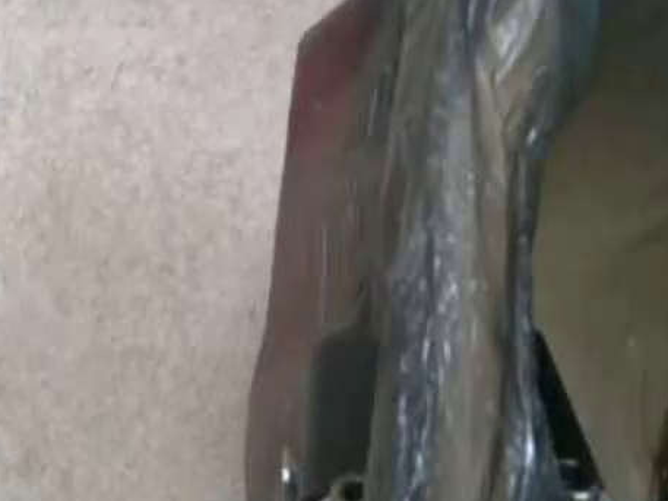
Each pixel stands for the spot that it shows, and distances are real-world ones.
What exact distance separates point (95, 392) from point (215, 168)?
0.13 m

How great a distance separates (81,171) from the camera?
42.9 centimetres

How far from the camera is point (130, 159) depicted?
44.3 centimetres

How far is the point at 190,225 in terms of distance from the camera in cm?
44.0

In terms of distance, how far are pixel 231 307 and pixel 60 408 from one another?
0.11 m

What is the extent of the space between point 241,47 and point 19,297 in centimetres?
20.0

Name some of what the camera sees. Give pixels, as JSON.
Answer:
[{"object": "trash can", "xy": [453, 269]}]

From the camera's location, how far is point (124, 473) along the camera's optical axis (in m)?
0.38

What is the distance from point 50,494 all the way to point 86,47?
216 millimetres

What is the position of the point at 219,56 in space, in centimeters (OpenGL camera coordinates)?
(-7.8, 9.8, -49.4)

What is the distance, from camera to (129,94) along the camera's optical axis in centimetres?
45.9

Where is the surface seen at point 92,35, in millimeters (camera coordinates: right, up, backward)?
(-156, 103, -466)

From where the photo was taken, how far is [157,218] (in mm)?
435

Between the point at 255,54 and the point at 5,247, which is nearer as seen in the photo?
the point at 5,247

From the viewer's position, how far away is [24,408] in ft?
1.23

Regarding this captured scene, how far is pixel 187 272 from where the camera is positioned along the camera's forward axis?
0.43 m
